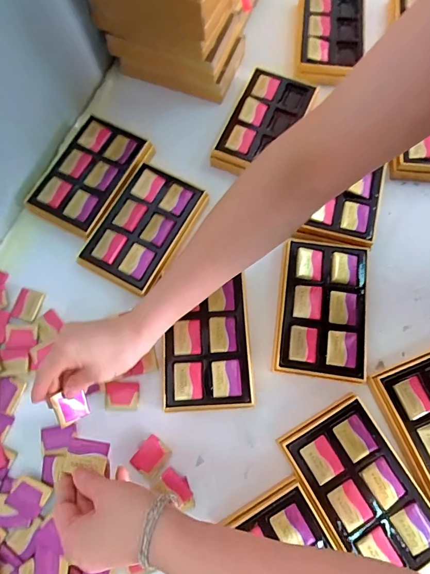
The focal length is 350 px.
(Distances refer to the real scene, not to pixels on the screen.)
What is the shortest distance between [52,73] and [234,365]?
0.577 metres

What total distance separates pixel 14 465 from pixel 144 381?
6.81 inches

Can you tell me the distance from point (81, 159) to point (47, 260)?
0.488 ft

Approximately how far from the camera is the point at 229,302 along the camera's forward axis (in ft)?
1.405

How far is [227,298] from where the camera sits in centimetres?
42.7

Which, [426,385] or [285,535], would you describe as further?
[426,385]

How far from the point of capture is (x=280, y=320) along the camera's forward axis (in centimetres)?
42.7

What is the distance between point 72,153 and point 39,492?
424 mm

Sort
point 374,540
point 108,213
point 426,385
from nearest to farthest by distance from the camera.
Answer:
point 374,540 → point 426,385 → point 108,213

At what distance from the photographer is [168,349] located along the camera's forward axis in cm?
41.1

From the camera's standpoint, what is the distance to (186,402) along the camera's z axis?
1.295 ft

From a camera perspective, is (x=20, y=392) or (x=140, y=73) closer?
(x=20, y=392)

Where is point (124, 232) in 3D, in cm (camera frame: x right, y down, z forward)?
(-11.6, -7.0, 45.3)

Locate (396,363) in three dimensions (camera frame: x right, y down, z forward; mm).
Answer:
(222, 93, 433)

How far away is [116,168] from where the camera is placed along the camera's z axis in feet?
1.580

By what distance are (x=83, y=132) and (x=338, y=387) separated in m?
0.474

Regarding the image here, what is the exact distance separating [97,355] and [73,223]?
21.4 centimetres

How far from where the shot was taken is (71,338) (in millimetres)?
330

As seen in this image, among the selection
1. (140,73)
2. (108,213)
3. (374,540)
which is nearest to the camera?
(374,540)

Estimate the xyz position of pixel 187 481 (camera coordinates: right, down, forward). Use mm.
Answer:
(-31, 219, 398)

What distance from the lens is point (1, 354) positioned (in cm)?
43.7

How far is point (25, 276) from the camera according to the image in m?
0.479

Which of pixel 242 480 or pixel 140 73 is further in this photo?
pixel 140 73
